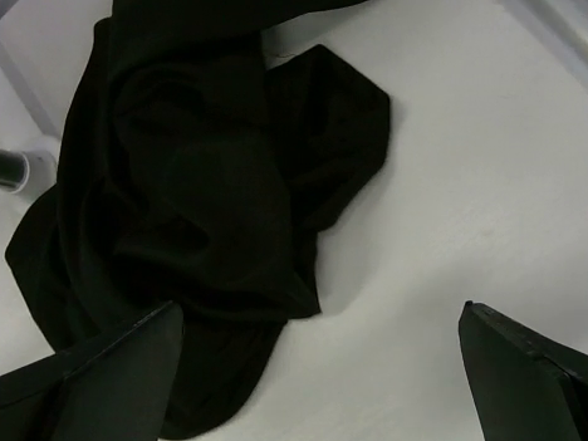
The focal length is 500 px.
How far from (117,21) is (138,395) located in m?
0.254

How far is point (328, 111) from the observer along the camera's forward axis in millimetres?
287

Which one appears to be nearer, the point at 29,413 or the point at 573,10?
the point at 29,413

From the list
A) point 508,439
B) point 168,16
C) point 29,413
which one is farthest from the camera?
point 168,16

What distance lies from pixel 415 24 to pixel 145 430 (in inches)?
10.22

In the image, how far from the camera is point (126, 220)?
0.905 ft

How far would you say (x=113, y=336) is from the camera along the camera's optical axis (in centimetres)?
11.7

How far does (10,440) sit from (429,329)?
0.733 feet

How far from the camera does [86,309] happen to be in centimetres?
26.0

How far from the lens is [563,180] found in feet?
0.823

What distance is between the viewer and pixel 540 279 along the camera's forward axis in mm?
247

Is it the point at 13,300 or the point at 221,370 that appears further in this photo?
the point at 13,300

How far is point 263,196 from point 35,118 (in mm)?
209

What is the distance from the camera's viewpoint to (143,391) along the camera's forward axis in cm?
11.9

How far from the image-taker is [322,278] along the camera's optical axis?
0.283m

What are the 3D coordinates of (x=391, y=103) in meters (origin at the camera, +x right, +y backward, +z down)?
(0.056, -0.285, -0.067)

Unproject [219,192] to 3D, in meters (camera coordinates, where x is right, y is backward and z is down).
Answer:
(-0.035, -0.234, -0.013)
